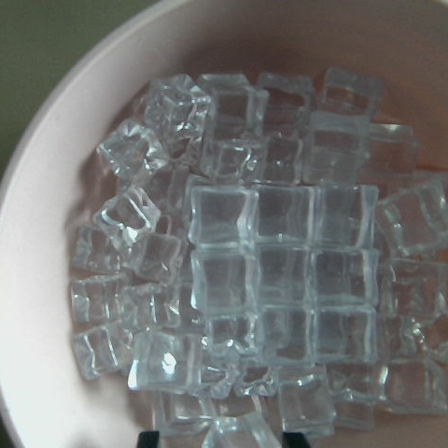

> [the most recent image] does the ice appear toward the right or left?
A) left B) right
A
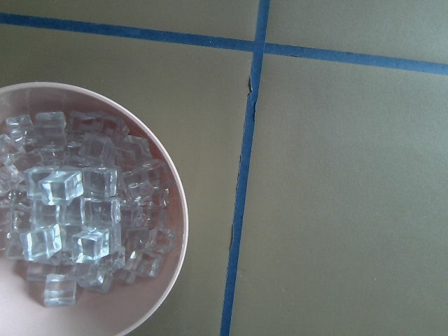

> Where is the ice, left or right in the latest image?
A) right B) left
B
